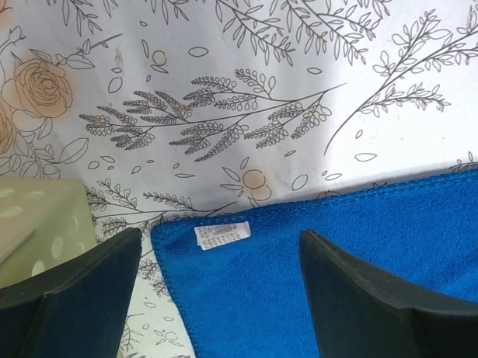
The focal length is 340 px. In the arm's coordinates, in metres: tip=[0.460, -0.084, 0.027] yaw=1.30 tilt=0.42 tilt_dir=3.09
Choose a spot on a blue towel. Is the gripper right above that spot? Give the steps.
Blue towel: pixel (453, 229)
Where the gripper would land: (224, 210)
Error right in the picture ≈ 0.111 m
Error up in the picture ≈ -0.004 m
Picture right, in the arm's axes = (cos(yaw), sin(yaw)) = (cos(1.30), sin(1.30)) = (0.267, 0.964)
Picture up, in the arm's axes = (-sin(yaw), cos(yaw)) = (-0.964, 0.267)
Move = error right × picture right + error up × picture up = 0.111 × (0.267, 0.964) + (-0.004) × (-0.964, 0.267) = (0.033, 0.106) m
New position = tip + move = (0.460, -0.084) + (0.033, 0.106) = (0.493, 0.022) m
Distance to move = √(0.033² + 0.106²) = 0.111 m
Lined up (within 0.02 m)? 0.111 ≥ 0.02, so no
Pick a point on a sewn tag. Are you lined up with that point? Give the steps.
Sewn tag: pixel (215, 236)
Where the gripper would land: (224, 210)
Error right in the picture ≈ -0.004 m
Error up in the picture ≈ -0.016 m
Picture right, in the arm's axes = (cos(yaw), sin(yaw)) = (cos(1.30), sin(1.30)) = (0.267, 0.964)
Picture up, in the arm's axes = (-sin(yaw), cos(yaw)) = (-0.964, 0.267)
Move = error right × picture right + error up × picture up = -0.004 × (0.267, 0.964) + (-0.016) × (-0.964, 0.267) = (0.014, -0.008) m
New position = tip + move = (0.460, -0.084) + (0.014, -0.008) = (0.474, -0.092) m
Distance to move = √(0.014² + (-0.008)²) = 0.016 m
Lined up (within 0.02 m)? 0.016 < 0.02, so yes
